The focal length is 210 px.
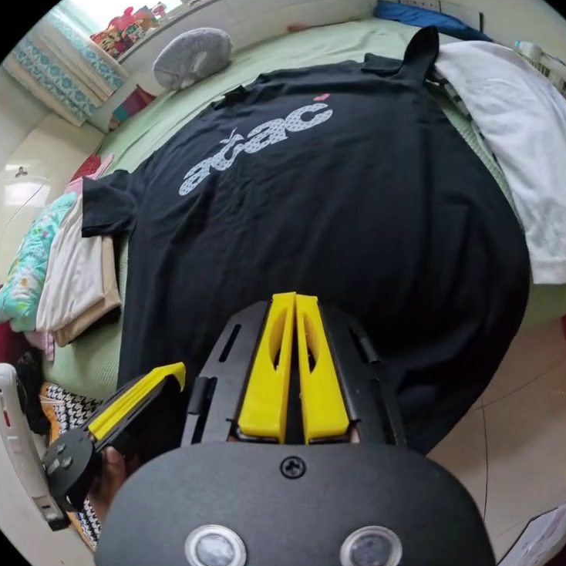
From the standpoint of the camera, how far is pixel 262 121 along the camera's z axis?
0.326m

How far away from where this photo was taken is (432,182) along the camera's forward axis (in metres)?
0.174

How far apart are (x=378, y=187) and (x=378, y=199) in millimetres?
15

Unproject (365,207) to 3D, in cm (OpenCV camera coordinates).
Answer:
(8.0, -7.7, 19.8)

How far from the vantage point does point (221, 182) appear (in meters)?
0.312

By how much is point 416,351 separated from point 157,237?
1.325 ft

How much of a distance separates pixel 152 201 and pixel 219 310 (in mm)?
315

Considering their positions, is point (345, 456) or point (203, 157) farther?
point (203, 157)

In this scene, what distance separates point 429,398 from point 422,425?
26mm

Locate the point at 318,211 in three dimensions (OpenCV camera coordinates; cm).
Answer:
(3.7, -7.5, 21.8)

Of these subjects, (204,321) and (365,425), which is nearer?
(365,425)

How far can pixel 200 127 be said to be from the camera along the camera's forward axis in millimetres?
409

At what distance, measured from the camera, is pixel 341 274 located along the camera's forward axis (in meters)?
0.190

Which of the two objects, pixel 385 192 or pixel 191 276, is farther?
pixel 191 276

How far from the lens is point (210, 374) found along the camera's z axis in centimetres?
7.3

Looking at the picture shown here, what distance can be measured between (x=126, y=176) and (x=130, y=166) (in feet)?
0.582

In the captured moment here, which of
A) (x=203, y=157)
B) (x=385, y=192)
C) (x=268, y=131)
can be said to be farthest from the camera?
(x=203, y=157)

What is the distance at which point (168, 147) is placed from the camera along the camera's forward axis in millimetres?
441

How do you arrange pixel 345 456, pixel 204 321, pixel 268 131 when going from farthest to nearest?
1. pixel 268 131
2. pixel 204 321
3. pixel 345 456

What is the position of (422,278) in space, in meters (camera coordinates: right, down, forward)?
(0.120, -0.006, 0.161)

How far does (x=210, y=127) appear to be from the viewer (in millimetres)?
392

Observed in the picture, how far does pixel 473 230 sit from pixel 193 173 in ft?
1.392

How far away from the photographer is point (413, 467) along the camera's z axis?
0.116 ft
